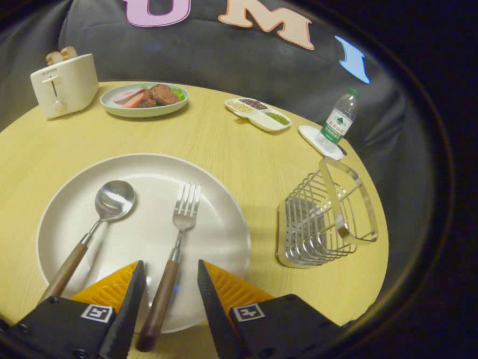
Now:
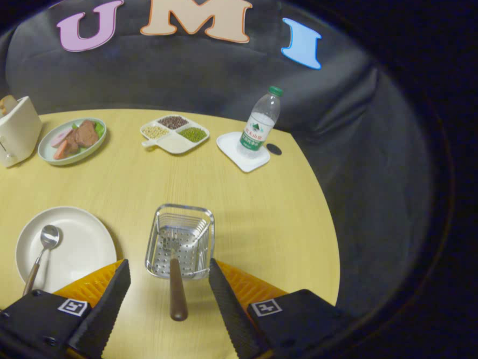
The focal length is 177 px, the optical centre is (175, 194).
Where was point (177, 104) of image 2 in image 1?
[246, 92]
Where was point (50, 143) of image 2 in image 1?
[113, 98]
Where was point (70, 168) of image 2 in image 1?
[143, 122]
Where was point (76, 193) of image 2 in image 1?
[158, 149]
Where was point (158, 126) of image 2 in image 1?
[242, 104]
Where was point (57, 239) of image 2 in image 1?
[129, 205]
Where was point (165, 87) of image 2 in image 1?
[238, 73]
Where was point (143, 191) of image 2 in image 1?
[247, 159]
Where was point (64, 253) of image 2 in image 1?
[138, 224]
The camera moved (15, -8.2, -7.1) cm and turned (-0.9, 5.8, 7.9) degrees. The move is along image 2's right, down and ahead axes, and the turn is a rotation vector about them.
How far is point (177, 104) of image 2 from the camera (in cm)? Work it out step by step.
Match in image 1: (246, 92)
Lens distortion: too large to triangulate
Depth ≈ 62.0 cm
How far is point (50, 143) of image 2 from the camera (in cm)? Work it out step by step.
Match in image 1: (113, 98)
Lens distortion: too large to triangulate
Depth ≈ 43.1 cm
